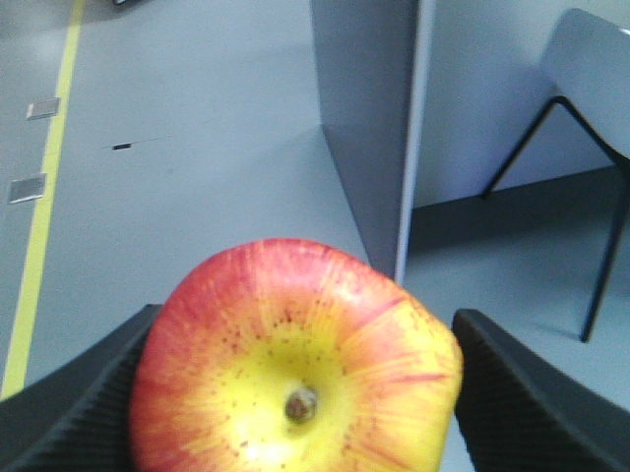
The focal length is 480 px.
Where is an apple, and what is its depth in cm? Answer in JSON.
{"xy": [289, 359], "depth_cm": 10.0}
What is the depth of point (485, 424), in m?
0.103
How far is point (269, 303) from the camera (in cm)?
10.2
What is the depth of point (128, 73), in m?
2.078
